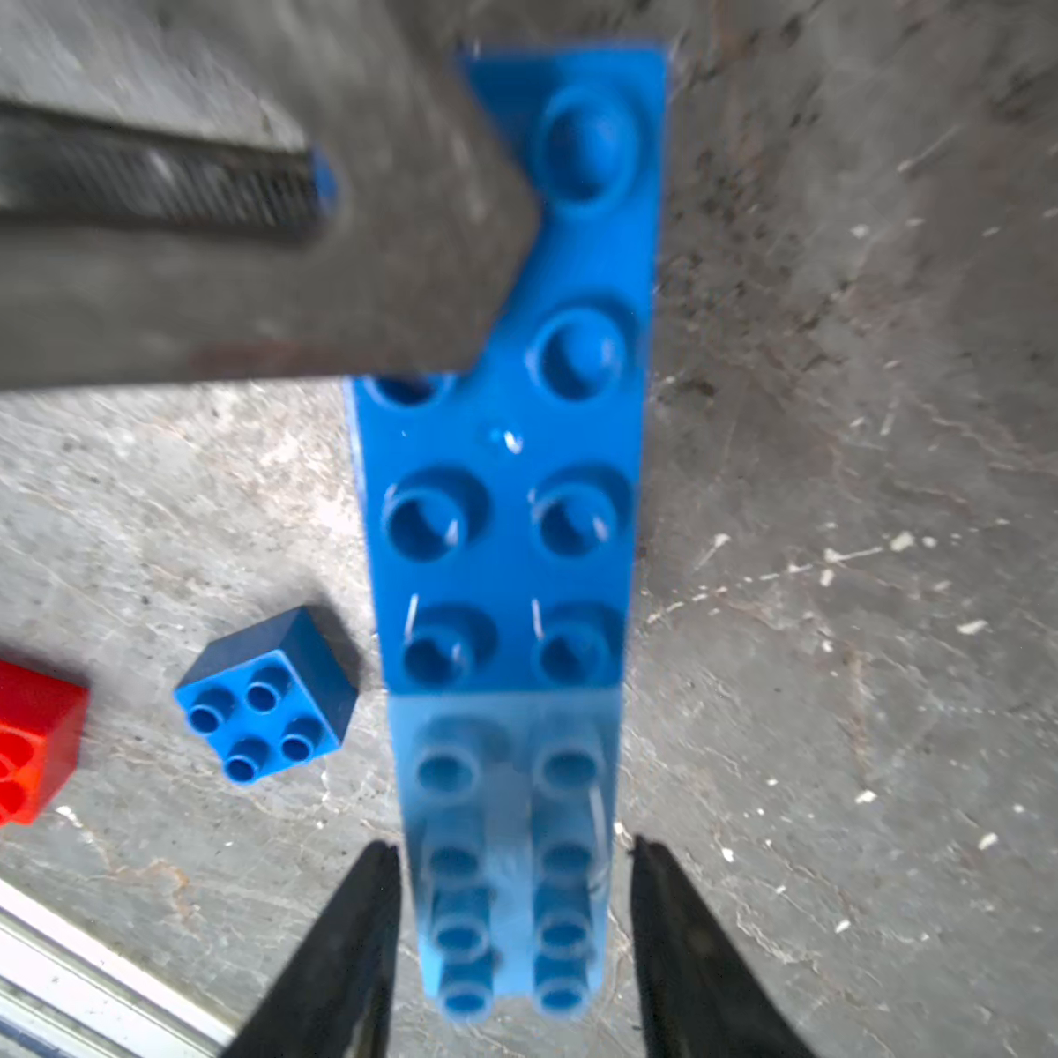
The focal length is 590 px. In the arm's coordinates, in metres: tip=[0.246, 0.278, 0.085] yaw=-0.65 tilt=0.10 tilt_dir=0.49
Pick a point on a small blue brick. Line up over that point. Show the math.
Small blue brick: pixel (264, 696)
Going straight down, the gripper lands at: (528, 868)
Error right in the image: about -0.064 m
Error up in the image: about -0.007 m, after correcting for the viewing angle (in raw pixels, the point is above the landing spot)
Image right, in the arm's axes = (cos(yaw), sin(yaw)) = (cos(-0.65), sin(-0.65)) = (0.796, -0.605)
Image up, in the arm's axes = (-sin(yaw), cos(yaw)) = (0.605, 0.796)
Move = error right * image right + error up * image up = -0.064 * (0.796, -0.605) + (-0.007) * (0.605, 0.796) = (-0.055, 0.033) m
Target = tip + move = (0.246, 0.278) + (-0.055, 0.033) = (0.191, 0.311) m
Length of the move = sqrt((-0.055)^2 + 0.033^2) = 0.064 m
Already lined up (within 0.02 m)? 0.064 >= 0.02, so no
